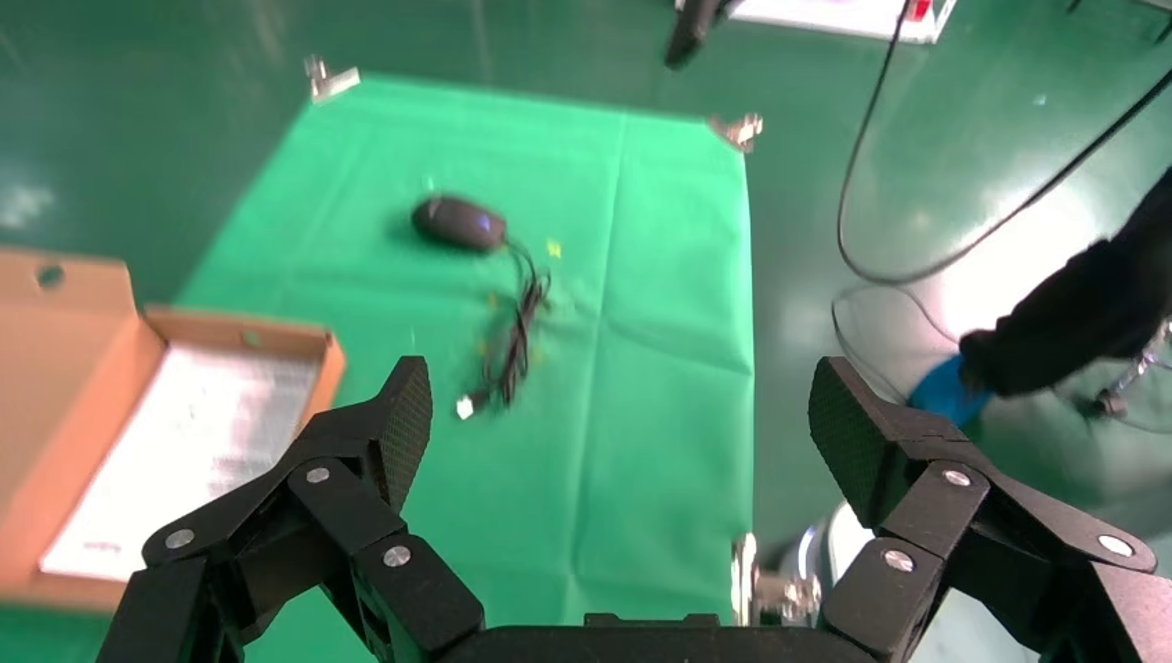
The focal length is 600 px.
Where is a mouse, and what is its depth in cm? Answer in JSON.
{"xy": [458, 223], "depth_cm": 60.0}
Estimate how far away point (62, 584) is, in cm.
42.8
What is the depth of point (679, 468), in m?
0.511
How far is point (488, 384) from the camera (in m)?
0.540
